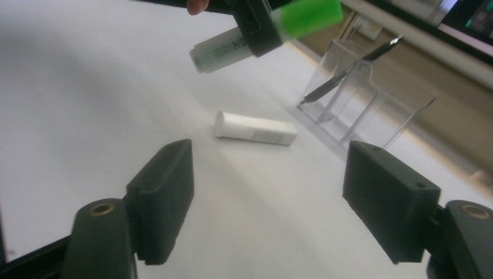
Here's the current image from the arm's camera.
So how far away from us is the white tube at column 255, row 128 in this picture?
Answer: Around 25.8 centimetres.
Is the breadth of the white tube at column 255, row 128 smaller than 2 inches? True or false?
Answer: True.
